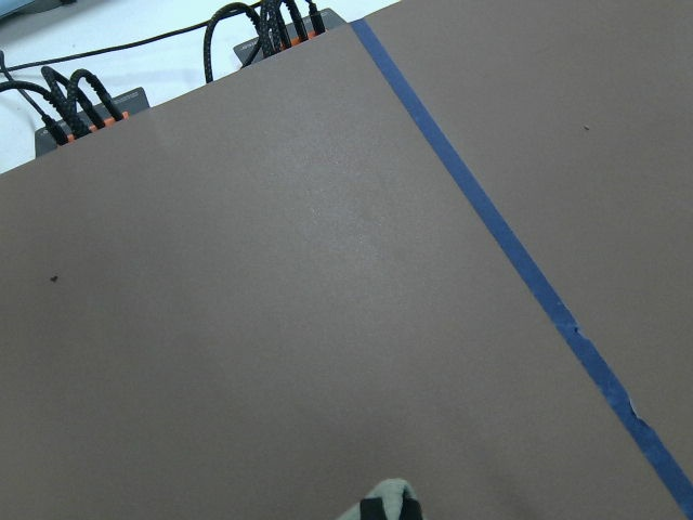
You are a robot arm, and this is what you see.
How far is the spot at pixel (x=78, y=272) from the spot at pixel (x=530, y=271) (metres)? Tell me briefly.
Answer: 0.231 meters or so.
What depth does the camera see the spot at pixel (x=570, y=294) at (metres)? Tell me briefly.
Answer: Around 0.244 meters.
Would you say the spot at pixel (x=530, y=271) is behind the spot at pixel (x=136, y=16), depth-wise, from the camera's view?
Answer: No
